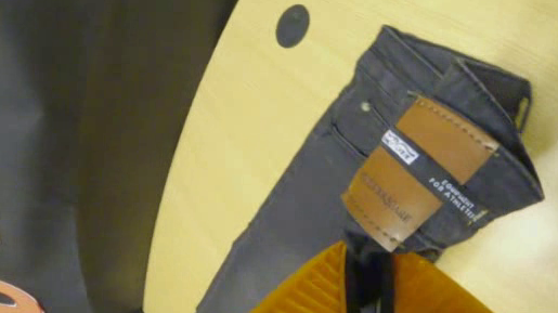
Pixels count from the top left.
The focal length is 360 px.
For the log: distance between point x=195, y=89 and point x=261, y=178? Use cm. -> approx. 22 cm
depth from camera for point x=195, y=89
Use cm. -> approx. 51 cm
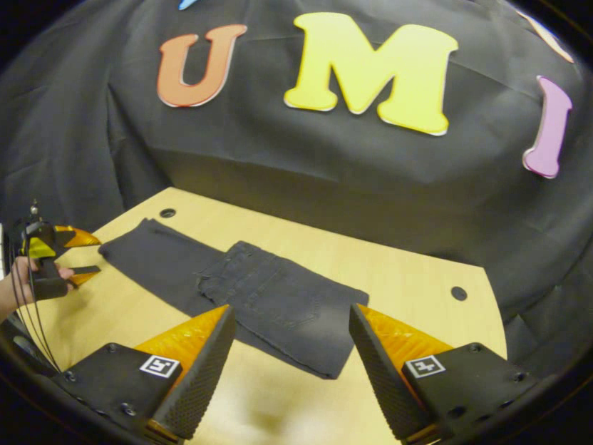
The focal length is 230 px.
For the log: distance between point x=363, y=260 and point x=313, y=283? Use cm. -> approx. 17 cm
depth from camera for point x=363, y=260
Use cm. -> approx. 53 cm
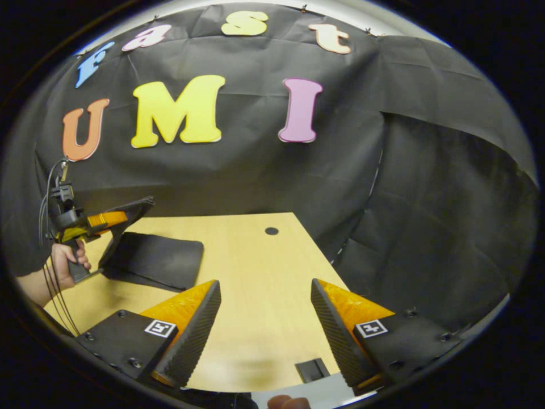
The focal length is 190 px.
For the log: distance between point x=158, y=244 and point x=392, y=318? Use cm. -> approx. 61 cm
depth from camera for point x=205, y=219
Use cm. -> approx. 71 cm
